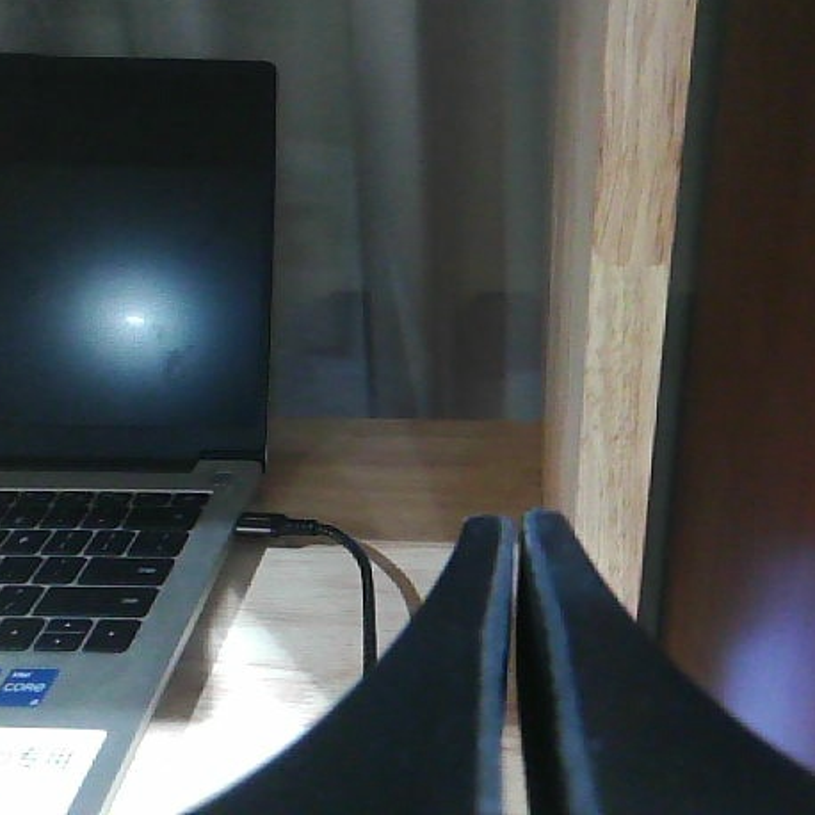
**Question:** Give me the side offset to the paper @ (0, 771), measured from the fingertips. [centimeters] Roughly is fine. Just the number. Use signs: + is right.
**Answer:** -16

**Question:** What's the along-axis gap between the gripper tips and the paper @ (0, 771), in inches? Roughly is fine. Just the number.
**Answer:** 5

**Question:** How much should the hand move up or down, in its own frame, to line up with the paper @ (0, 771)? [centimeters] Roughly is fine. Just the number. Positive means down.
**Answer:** 16

